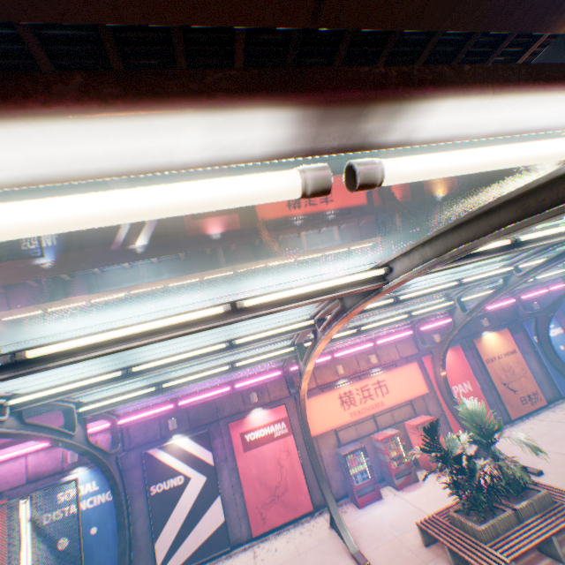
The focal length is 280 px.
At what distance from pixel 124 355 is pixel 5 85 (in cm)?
3639

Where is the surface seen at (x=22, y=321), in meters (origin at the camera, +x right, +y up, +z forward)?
(-17.73, -2.68, 19.27)

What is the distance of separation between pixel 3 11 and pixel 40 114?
8.59 meters

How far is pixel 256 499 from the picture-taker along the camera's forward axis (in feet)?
38.3

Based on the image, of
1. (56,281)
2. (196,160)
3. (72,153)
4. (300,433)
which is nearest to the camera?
(72,153)

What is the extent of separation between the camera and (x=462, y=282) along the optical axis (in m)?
9.04

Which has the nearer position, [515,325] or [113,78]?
[113,78]

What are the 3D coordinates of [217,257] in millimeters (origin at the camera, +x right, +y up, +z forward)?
(-4651, 1804, 20250)

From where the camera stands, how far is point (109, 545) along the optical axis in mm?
10406

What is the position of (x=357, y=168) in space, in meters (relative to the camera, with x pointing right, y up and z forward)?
(0.22, 0.33, 0.81)

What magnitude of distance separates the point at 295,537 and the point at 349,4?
17.2m

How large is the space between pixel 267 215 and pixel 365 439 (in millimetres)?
12380

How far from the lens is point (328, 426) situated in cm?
1300

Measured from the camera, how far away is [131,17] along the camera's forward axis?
609cm

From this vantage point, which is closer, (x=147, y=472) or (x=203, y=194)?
(x=203, y=194)

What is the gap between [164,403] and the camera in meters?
11.6

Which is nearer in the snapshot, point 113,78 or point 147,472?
point 113,78

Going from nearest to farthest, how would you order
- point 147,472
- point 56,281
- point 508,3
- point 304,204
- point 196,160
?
point 196,160, point 508,3, point 147,472, point 304,204, point 56,281

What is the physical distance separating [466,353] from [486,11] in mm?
14784

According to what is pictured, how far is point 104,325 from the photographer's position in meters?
32.2

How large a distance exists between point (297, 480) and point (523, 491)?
794 centimetres

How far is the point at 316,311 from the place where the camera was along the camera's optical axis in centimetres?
725

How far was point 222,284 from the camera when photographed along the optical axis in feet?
210
